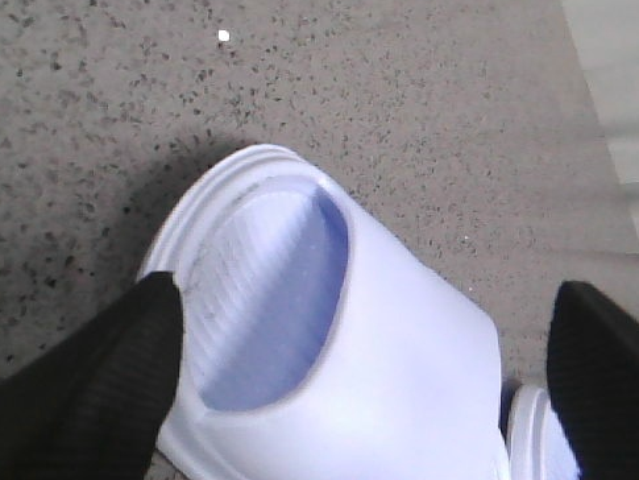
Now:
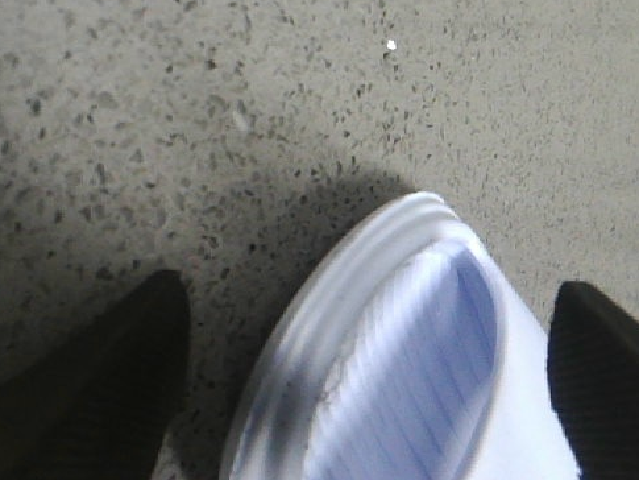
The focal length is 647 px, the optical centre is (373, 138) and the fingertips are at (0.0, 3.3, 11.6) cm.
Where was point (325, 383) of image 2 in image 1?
[189, 280]
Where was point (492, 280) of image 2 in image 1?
[342, 205]
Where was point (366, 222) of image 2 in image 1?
[212, 165]
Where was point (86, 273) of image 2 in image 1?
out of view
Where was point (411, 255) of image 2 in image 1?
[255, 186]
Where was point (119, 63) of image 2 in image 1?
out of view
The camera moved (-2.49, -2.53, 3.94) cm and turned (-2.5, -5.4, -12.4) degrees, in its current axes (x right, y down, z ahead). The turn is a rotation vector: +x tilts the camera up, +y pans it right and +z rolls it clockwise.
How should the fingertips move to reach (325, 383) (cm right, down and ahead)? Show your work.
Match in image 1: (189, 280)
Lens distortion: small
Corrected for the turn = (189, 280) rotated by (2.5, 5.4, 12.4) degrees = (232, 213)
Disparity in y = 213 - 383 = -170 px
Pixels from centre = 213 - 138 = 75 px
Depth = (focal length · move down - pixels from centre · move ahead) / disparity = (647 · (-2.53) - 75 · 3.94) / (-170) = (-1636.91 - 295.5) / (-170) = -1932.41 / (-170) = 11.4 cm
Right of the camera = (x - centre x) · depth / focal length = (325 - 373) · 11.4 / 647 = -0.8 cm
Down from the camera = (y - centre y) · depth / focal length = (383 - 138) · 11.4 / 647 = 4.3 cm
From the fingertips = (right, down, depth) - fingertips = (-0.8, 4.3, 11.4) - (0.0, 3.3, 11.6) = (-0.8, 1.0, -0.2) cm
If I closed now, would that point be between the fingertips? yes
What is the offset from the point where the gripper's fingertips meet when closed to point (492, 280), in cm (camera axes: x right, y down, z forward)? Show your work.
Match in image 1: (342, 205)
Lens distortion: small
Corrected for the turn = (342, 205) rotated by (2.5, 5.4, 12.4) degrees = (392, 175)
Disparity in y = 175 - 280 = -105 px
Pixels from centre = 175 - 138 = 37 px
Depth = (focal length · move down - pixels from centre · move ahead) / disparity = (647 · (-2.53) - 37 · 3.94) / (-105) = (-1636.91 - 145.78) / (-105) = -1782.69 / (-105) = 17.0 cm
Right of the camera = (x - centre x) · depth / focal length = (492 - 373) · 17.0 / 647 = 3.1 cm
Down from the camera = (y - centre y) · depth / focal length = (280 - 138) · 17.0 / 647 = 3.7 cm
From the fingertips = (right, down, depth) - fingertips = (3.1, 3.7, 17.0) - (0.0, 3.3, 11.6) = (3.1, 0.4, 5.4) cm
If I closed now, would that point be between the fingertips? no
